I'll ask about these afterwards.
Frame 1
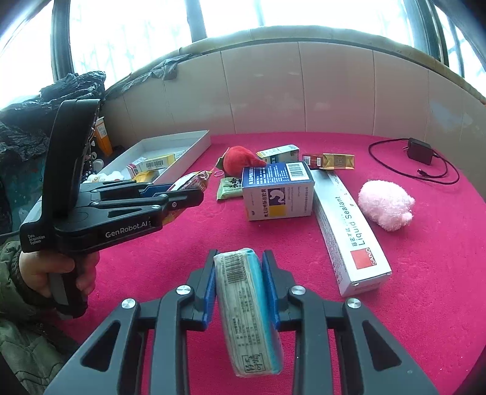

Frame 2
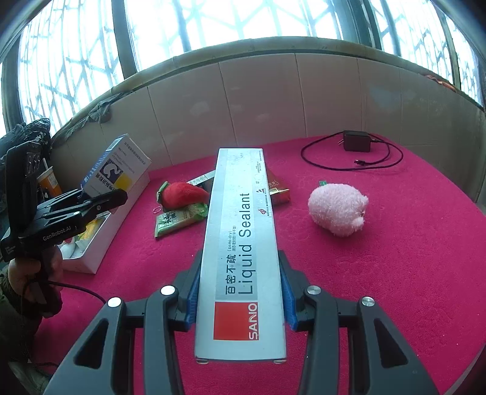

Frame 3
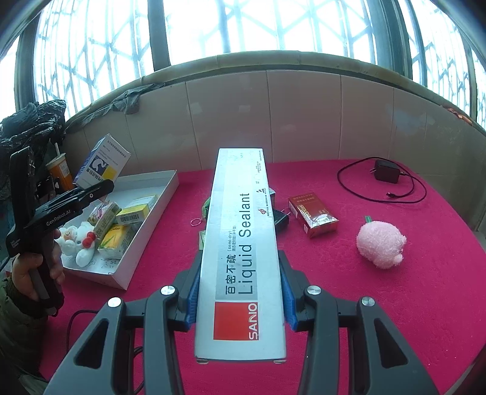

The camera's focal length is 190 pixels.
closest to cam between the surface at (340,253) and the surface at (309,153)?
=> the surface at (340,253)
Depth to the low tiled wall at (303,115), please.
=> 419 millimeters
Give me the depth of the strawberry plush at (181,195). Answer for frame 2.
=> 270 millimeters
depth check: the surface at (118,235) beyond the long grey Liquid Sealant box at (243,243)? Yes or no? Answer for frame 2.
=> yes
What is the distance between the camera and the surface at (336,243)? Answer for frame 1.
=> 152 millimeters
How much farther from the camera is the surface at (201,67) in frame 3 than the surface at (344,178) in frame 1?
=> 106 millimeters
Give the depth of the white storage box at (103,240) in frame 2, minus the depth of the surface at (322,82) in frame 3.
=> -107 millimeters
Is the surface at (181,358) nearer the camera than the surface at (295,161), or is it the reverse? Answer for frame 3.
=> the surface at (181,358)
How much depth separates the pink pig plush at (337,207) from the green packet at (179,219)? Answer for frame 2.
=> 88 millimeters
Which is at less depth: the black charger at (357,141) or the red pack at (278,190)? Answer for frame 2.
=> the red pack
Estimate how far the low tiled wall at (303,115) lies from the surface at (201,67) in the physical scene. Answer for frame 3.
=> 291 millimeters
